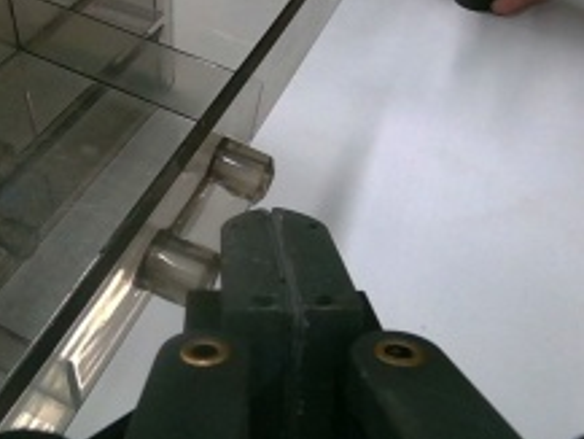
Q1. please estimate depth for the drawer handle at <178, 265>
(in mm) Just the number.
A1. 97

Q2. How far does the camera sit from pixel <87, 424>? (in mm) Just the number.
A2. 156

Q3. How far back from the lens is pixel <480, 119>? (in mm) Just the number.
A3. 271

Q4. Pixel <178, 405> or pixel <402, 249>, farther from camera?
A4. pixel <402, 249>

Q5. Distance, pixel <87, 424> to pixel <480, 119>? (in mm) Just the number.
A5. 207

